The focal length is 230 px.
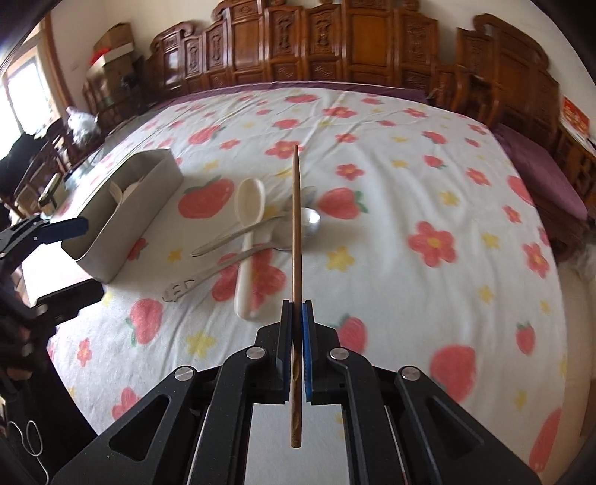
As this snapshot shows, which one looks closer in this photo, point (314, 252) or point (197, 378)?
point (197, 378)

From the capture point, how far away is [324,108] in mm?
416

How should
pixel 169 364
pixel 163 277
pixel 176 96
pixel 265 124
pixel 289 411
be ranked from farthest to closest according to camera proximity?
pixel 176 96 → pixel 265 124 → pixel 163 277 → pixel 169 364 → pixel 289 411

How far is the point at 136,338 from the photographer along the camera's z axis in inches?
6.78

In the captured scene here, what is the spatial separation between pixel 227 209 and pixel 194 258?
0.072 metres

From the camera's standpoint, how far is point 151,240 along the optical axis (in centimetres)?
24.4

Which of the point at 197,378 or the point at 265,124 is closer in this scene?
the point at 197,378

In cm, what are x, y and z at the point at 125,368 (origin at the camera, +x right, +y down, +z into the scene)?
(-16.5, 11.3, 15.4)

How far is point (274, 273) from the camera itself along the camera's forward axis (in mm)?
201

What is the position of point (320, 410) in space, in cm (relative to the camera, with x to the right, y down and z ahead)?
(1.7, 11.1, 13.2)

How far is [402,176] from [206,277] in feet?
0.854

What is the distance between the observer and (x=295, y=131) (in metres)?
0.356

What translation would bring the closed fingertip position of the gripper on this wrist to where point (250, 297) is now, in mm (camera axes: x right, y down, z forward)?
(-39, 1, 55)

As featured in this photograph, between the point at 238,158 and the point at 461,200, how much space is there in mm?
322

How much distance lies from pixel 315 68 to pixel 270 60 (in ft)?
0.897

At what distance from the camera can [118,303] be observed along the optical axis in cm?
19.6

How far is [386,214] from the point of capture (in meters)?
0.228

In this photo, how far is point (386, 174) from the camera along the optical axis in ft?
0.875

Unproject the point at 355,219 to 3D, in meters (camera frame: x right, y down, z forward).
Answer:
(0.060, -0.033, 0.227)

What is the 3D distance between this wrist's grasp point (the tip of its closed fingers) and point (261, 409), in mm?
82

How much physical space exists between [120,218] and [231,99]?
0.528 m

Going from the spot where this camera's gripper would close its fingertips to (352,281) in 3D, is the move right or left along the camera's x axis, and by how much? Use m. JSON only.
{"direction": "right", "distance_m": 0.046}

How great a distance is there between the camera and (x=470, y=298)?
0.533 ft

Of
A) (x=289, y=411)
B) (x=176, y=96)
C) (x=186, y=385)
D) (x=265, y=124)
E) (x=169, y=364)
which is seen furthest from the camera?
(x=176, y=96)

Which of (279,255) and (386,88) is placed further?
(386,88)

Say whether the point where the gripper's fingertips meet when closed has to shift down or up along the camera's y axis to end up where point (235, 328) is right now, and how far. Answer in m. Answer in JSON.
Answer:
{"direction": "down", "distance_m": 0.025}

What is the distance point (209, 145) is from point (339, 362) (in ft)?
1.365
